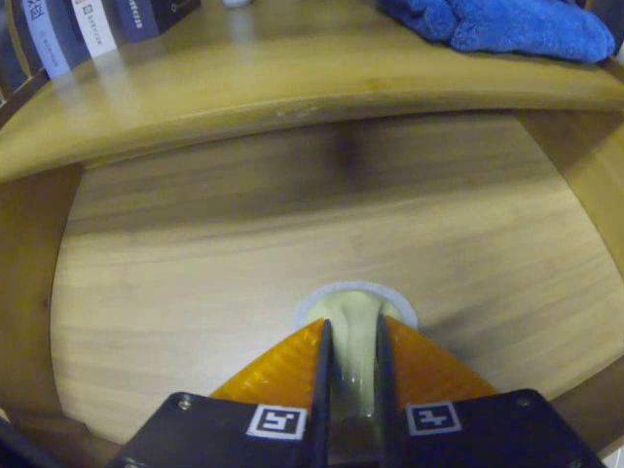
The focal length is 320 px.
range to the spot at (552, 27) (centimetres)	12
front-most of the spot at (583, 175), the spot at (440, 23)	spot at (440, 23)
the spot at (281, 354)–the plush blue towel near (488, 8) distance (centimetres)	23
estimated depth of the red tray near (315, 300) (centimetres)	Not in view.
